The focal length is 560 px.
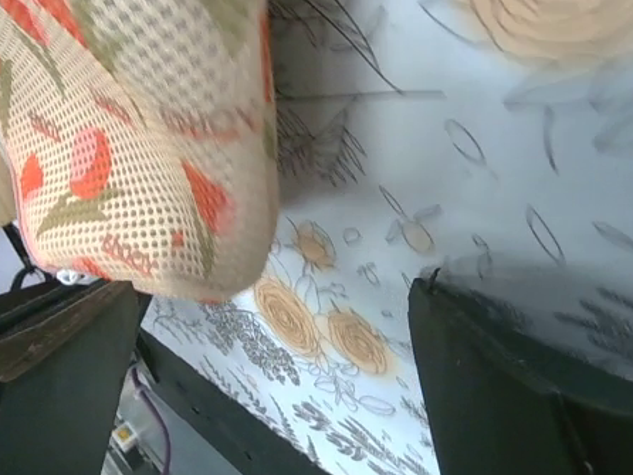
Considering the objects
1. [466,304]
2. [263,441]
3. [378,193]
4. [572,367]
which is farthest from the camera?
[263,441]

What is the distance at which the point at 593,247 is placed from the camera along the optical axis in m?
0.109

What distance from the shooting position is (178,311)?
1.115 feet

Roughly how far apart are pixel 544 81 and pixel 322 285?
0.110 m

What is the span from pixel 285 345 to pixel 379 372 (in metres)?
0.060

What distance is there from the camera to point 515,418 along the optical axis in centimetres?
8.9

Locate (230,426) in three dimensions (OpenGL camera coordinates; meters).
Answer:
(-0.061, -0.133, -0.393)

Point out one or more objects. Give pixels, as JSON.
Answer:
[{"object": "bag", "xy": [108, 61]}]

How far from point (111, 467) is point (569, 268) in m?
1.571

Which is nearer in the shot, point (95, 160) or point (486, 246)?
point (486, 246)

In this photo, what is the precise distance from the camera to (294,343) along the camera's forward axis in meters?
0.235

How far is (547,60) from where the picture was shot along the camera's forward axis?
9.5cm

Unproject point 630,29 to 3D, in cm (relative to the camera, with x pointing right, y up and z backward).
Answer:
(4.6, 3.1, -8.4)

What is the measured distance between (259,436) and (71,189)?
0.233 m

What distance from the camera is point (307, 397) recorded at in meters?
0.257

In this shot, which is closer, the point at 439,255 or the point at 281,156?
the point at 439,255

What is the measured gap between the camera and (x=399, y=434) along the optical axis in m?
0.209

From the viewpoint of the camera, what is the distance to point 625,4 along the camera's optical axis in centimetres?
8.3
